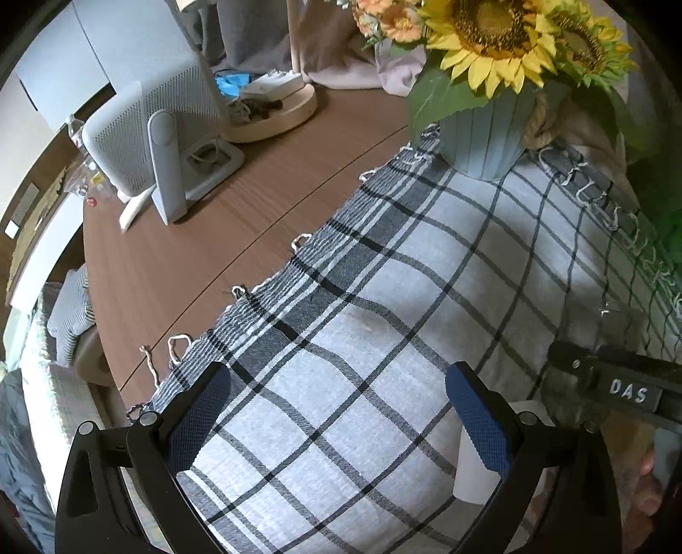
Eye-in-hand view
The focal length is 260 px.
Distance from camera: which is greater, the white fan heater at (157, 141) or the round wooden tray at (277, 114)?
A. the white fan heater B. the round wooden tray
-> B
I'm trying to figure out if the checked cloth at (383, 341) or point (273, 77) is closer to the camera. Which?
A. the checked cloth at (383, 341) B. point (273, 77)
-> A
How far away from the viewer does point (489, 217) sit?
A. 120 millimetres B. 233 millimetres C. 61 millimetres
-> B
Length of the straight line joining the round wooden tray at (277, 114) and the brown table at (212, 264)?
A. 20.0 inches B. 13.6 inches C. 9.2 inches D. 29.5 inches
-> C
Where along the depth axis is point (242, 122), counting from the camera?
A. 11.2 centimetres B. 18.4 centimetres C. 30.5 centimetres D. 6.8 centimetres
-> C
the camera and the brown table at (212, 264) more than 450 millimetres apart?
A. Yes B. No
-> B
